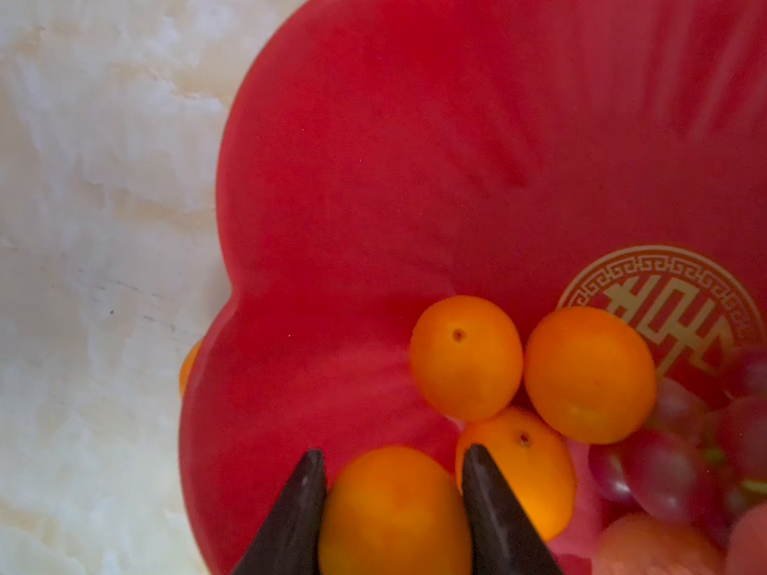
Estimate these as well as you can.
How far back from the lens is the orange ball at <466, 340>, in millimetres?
~111mm
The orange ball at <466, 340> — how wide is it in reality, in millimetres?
~31mm
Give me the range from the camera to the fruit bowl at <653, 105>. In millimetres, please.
~116mm
